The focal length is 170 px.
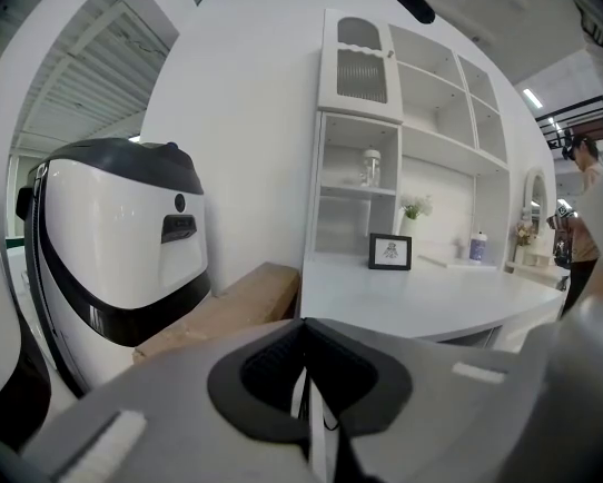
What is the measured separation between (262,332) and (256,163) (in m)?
0.801

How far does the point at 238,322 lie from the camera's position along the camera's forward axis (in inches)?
12.02

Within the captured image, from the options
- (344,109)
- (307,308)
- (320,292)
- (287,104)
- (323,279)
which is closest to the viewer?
(307,308)

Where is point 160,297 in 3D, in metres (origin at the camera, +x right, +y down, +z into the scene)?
(-0.361, 0.146, 0.349)

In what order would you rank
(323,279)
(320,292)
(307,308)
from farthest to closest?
(323,279) > (320,292) > (307,308)

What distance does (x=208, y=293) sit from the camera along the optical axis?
63.3 cm

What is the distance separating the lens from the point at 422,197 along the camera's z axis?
0.519 m

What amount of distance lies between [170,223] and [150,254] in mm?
103

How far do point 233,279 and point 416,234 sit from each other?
98.5 cm

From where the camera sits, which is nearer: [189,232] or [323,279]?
[323,279]

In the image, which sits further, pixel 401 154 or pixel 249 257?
pixel 249 257

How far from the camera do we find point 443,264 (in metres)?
0.578

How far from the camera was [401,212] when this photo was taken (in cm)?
59.8

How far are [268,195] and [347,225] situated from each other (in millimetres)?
395

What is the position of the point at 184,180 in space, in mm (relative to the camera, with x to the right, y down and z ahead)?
(-359, -184, 438)

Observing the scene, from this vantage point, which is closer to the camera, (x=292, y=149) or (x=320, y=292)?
(x=320, y=292)

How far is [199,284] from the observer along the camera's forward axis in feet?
1.844

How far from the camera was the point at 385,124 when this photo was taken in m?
0.467

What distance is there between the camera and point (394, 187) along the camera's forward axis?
0.508 meters

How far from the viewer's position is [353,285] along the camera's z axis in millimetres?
361

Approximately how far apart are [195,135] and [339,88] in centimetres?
76.0

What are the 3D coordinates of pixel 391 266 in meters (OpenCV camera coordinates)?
(0.287, 0.082, 0.499)

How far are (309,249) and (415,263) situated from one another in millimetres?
456
